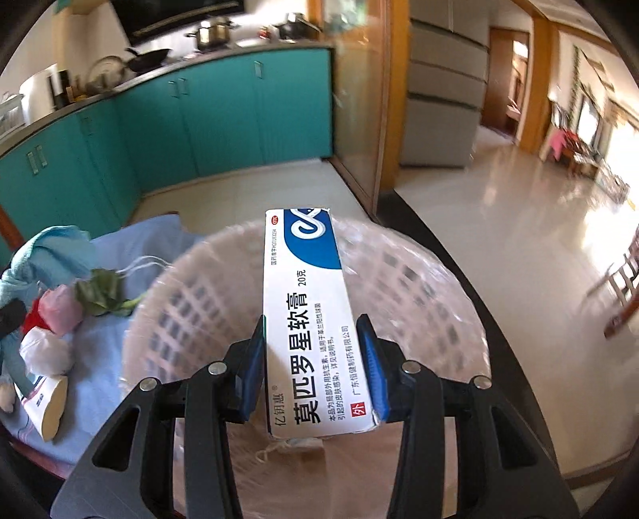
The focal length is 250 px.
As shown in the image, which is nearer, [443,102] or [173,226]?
[173,226]

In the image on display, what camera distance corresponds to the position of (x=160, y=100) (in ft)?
3.115

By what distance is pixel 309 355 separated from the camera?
9.6cm

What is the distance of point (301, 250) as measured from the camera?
0.435 feet

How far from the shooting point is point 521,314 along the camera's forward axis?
0.688m

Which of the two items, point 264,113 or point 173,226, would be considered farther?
point 264,113

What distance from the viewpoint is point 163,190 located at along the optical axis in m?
1.345

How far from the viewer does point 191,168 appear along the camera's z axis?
131.0 centimetres

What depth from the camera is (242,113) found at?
1.167 meters

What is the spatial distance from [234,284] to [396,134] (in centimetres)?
109.6

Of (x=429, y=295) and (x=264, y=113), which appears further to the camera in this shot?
(x=264, y=113)

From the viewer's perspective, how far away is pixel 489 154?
190.8 centimetres

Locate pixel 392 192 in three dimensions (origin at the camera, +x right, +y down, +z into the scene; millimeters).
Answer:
(409, -359, 1240)

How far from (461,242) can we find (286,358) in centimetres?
110.4

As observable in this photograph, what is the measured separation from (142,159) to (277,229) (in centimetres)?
156.8

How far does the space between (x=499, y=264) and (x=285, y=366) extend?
1.135 m

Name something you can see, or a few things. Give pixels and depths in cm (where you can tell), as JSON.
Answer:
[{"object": "white wad", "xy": [46, 353]}, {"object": "blue tablecloth", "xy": [100, 351]}, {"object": "wilted green leaf", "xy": [102, 293]}, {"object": "pink wad", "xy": [62, 309]}, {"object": "paper cup", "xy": [48, 407]}, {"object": "pale pink lattice basket", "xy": [413, 306], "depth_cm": 22.6}]

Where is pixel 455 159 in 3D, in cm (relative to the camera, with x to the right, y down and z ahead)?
(100.0, -71.5, 145.9)
